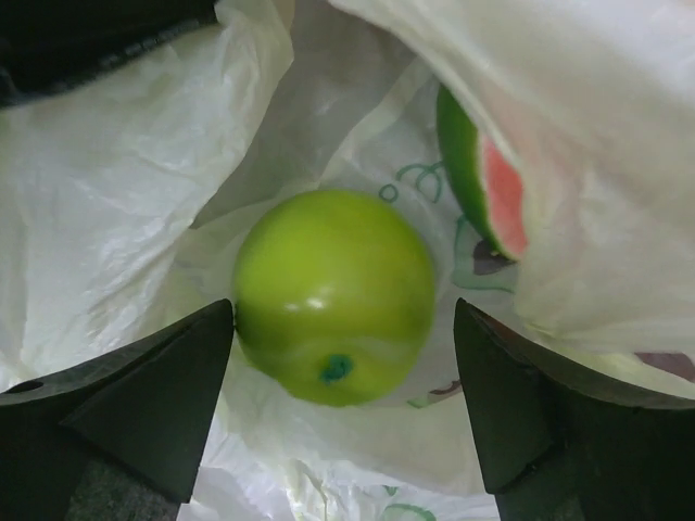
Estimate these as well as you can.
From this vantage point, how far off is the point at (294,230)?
5.6 in.
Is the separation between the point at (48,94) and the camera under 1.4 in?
No.
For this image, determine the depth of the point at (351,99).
7.3 in.
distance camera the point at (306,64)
7.2 in.
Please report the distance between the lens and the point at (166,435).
3.9 in.
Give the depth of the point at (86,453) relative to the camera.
2.8 in.
